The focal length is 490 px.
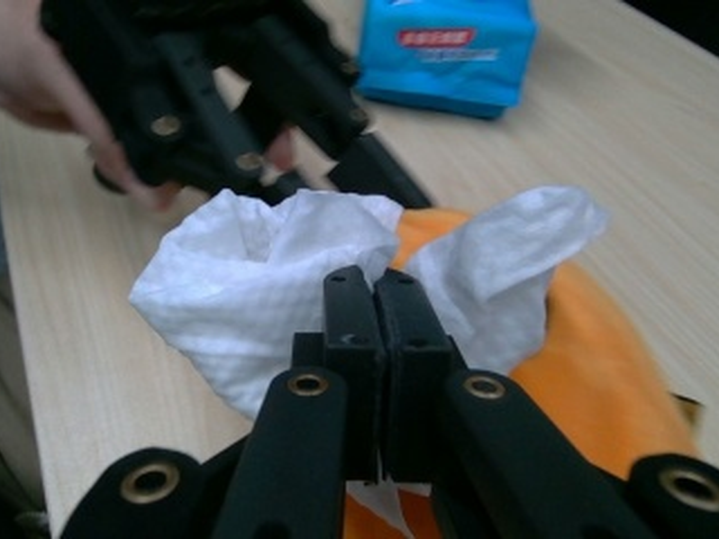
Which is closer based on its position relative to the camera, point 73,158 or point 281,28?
point 281,28

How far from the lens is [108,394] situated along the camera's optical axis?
0.195 meters

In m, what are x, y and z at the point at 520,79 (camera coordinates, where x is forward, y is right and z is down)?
(0.335, 0.106, -0.127)

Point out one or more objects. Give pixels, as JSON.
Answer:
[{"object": "toy", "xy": [596, 360]}, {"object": "wipe", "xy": [259, 279]}]

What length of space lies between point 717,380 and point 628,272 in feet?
0.222

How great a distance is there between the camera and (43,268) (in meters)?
0.227

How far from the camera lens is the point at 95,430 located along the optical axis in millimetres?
186

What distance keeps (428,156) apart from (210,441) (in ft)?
0.736

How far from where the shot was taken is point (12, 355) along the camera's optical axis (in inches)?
11.50

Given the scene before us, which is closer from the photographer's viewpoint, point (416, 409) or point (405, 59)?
point (416, 409)

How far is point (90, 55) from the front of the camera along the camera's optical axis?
131 mm

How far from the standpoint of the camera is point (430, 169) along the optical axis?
1.047 feet

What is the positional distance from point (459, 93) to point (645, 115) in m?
0.167

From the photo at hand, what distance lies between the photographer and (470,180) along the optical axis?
1.042ft

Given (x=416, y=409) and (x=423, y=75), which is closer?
(x=416, y=409)

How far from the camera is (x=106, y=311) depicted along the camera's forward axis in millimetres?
219

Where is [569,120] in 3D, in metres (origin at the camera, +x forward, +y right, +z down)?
(0.379, 0.157, -0.112)

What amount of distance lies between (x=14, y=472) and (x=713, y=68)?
0.636 m
